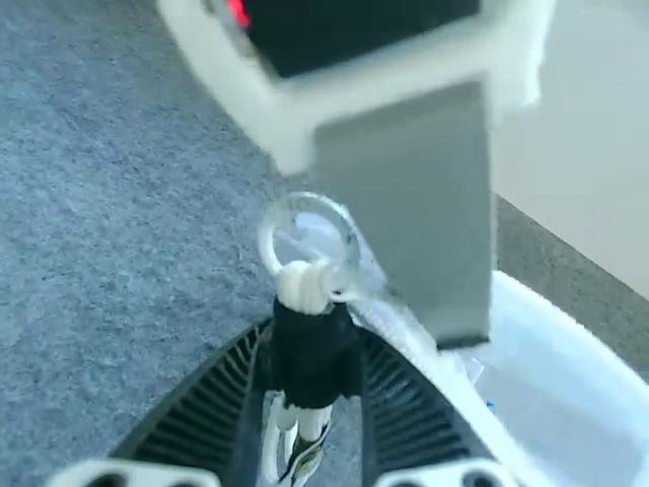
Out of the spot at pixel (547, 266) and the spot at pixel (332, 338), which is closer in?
spot at pixel (332, 338)
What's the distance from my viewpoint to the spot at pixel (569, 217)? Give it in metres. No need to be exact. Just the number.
0.47
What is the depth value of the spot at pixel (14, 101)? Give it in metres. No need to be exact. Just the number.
0.33
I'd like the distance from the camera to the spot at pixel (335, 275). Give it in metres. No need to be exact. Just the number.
0.10
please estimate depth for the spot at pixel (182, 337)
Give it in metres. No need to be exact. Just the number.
0.26
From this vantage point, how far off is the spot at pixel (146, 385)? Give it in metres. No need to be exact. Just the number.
0.24
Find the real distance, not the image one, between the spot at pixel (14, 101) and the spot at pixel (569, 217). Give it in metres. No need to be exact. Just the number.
0.49
